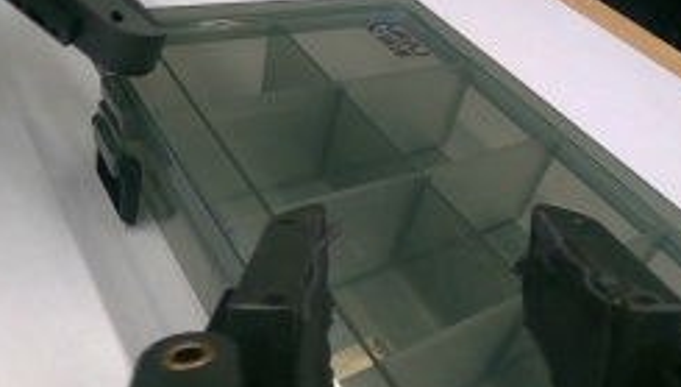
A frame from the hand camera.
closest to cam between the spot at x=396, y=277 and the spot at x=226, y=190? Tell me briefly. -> Going with the spot at x=226, y=190.
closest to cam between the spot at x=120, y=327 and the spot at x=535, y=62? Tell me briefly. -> Going with the spot at x=120, y=327.
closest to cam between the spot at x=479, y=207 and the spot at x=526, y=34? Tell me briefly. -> Going with the spot at x=479, y=207.
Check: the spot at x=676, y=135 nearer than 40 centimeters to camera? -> yes
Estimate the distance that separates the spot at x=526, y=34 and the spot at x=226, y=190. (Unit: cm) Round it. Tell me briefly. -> Looks like 29 centimeters.
